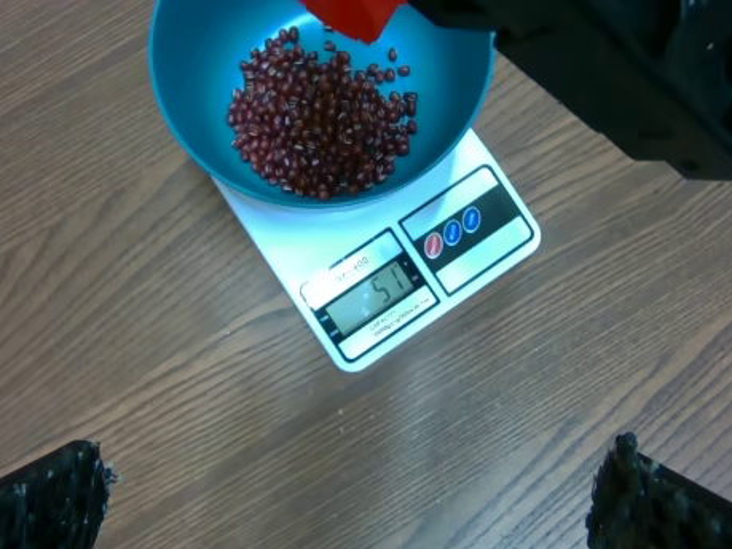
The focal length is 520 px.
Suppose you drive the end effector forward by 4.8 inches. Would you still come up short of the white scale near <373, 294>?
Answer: Yes.
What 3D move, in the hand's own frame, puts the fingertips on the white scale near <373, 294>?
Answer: Right 0.3 inches, down 2.7 inches, forward 8.3 inches.
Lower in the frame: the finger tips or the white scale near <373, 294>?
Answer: The finger tips.
